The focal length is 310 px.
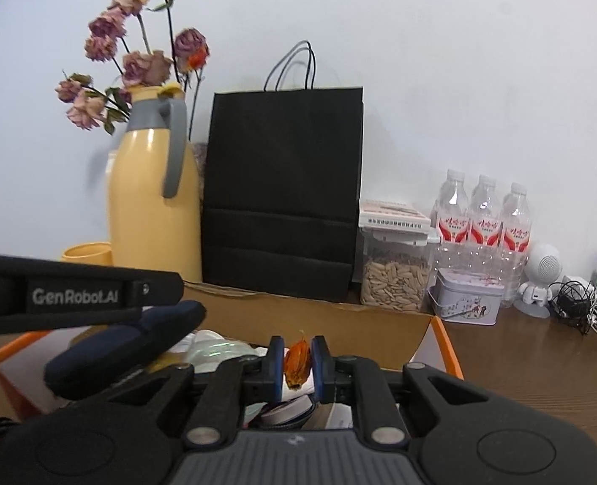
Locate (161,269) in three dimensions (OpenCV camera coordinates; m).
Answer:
(-0.185, 0.034, 0.395)

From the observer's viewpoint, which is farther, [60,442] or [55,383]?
[55,383]

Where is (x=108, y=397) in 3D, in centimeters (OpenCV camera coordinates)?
(-4.9, 3.9, 6.3)

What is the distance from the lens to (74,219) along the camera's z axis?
2.456 feet

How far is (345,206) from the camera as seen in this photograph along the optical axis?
452mm

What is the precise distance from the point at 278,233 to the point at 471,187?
1.163 feet

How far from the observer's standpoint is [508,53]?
42.8 centimetres

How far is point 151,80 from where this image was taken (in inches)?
15.94

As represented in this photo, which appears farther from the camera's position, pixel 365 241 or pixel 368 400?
pixel 365 241

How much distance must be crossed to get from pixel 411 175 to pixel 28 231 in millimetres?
1219

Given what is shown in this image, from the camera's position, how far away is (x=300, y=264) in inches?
19.09

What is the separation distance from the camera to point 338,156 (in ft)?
1.449

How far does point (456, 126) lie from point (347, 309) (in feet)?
1.363

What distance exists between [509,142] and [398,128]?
22.1 cm

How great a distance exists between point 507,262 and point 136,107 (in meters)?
0.636

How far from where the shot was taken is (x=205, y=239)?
0.522 meters

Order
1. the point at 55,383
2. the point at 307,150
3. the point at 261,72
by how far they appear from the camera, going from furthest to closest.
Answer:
the point at 261,72 > the point at 307,150 > the point at 55,383

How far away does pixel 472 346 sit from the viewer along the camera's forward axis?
0.354 m

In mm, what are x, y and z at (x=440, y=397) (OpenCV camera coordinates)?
(36, 38, 66)

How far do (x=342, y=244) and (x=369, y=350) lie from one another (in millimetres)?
194

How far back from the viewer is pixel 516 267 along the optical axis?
45.6 centimetres

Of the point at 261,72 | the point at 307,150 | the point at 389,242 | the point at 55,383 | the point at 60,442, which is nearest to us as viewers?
the point at 60,442
